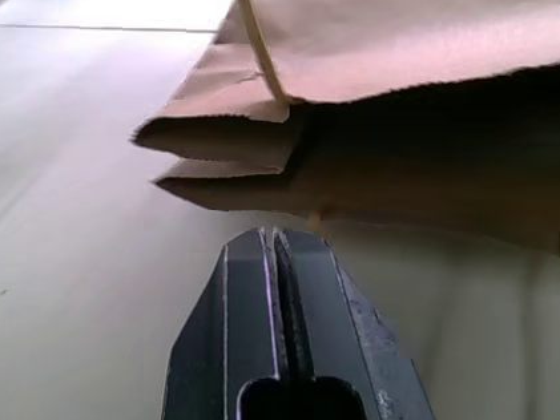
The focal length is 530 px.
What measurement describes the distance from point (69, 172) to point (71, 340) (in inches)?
4.23

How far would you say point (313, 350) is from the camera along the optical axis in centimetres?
6.6

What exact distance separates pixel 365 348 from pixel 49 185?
23.9cm

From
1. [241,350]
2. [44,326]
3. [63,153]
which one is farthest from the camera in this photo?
[63,153]

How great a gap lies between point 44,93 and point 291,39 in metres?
0.210

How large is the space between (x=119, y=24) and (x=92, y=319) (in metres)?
0.267

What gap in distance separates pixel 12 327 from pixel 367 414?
0.190m

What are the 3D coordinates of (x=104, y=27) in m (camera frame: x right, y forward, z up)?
(-0.134, 0.388, 0.140)

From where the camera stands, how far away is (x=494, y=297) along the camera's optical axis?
163mm

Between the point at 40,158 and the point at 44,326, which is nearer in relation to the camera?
the point at 44,326

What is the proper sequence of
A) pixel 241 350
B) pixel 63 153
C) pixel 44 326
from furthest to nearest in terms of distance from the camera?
pixel 63 153 → pixel 44 326 → pixel 241 350

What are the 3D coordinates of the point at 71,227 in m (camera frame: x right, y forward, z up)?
(-0.099, 0.239, -0.009)

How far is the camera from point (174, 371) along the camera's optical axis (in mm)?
66

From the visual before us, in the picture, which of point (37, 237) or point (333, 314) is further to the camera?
point (37, 237)

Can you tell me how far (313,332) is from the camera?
68 millimetres

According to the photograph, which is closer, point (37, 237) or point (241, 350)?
point (241, 350)

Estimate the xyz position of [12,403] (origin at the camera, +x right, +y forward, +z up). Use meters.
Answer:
(-0.097, 0.181, -0.071)

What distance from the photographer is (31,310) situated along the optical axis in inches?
8.25

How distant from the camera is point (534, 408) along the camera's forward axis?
5.66 inches

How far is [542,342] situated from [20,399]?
172 millimetres

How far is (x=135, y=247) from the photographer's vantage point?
219 millimetres

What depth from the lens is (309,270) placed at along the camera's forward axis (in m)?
0.077

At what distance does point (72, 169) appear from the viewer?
0.270 m
